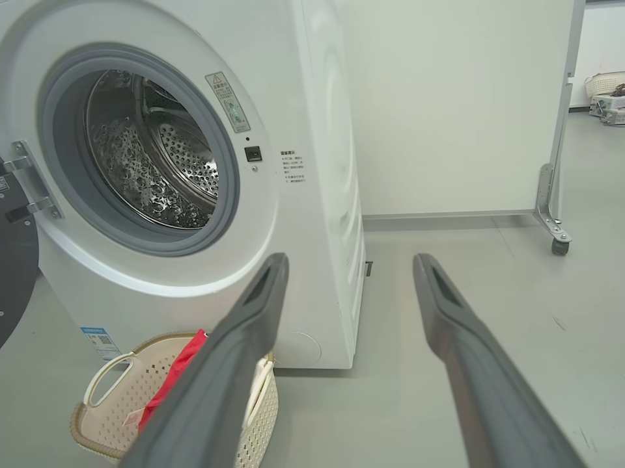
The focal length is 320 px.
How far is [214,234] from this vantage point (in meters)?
0.531

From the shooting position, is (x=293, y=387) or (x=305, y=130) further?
(x=293, y=387)

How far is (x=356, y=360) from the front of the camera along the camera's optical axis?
669 mm

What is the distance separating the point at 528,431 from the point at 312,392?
63.1 cm

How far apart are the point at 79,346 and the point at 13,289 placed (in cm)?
41.4

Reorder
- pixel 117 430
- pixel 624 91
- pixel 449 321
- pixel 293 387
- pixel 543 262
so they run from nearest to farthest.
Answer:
pixel 449 321
pixel 117 430
pixel 293 387
pixel 543 262
pixel 624 91

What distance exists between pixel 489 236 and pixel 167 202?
3.091ft

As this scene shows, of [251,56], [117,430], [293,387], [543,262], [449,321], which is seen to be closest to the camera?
[449,321]

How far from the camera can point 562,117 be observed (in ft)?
2.691

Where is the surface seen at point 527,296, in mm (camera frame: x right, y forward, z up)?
(531, 750, -154)

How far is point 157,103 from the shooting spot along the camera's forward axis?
0.776 metres

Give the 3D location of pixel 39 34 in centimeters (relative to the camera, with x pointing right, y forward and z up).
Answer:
(-36.0, 42.4, 26.4)

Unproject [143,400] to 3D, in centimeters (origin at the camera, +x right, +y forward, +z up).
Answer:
(-30.6, 59.7, -30.4)

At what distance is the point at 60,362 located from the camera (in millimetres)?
809

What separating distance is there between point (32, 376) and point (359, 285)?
0.812 meters

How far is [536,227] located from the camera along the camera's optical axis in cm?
101.5

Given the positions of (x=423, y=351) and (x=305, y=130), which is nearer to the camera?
(x=305, y=130)

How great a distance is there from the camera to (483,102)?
0.852m

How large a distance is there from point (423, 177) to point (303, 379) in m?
0.704

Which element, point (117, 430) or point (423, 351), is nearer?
point (117, 430)

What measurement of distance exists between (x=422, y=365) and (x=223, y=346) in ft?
2.150

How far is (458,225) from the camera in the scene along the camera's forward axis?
43.65 inches

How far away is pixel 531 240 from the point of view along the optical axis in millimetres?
947
